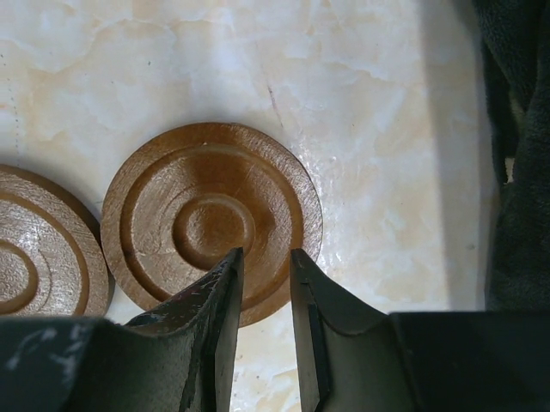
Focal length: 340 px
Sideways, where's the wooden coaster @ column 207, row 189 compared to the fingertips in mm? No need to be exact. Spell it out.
Left twenty-nine millimetres

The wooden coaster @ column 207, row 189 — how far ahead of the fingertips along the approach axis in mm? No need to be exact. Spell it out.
Thirty-three millimetres

